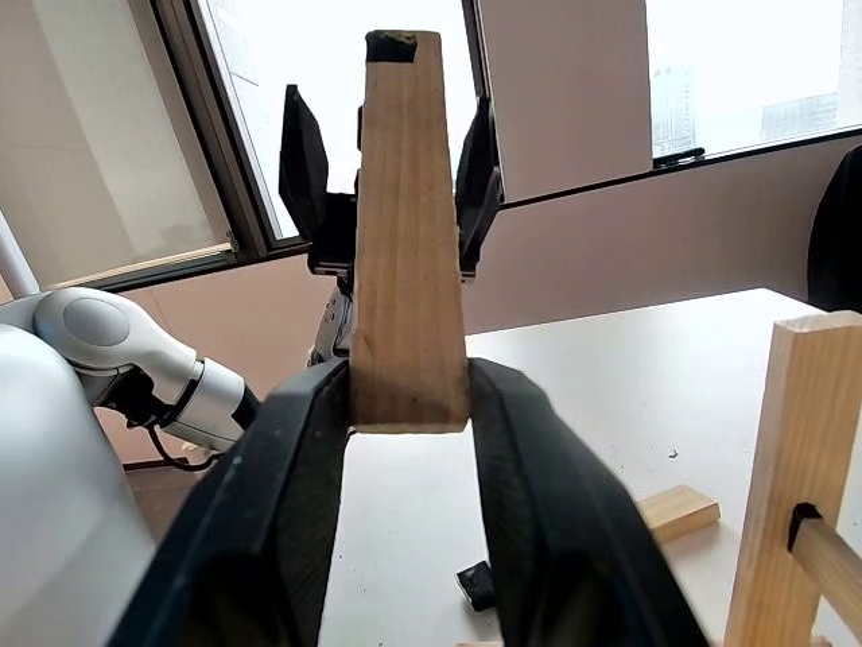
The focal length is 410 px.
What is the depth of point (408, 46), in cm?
16.0
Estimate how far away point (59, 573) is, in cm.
25.6
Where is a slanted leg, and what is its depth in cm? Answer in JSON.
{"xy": [404, 202], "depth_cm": 12.5}
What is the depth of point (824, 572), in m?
0.186
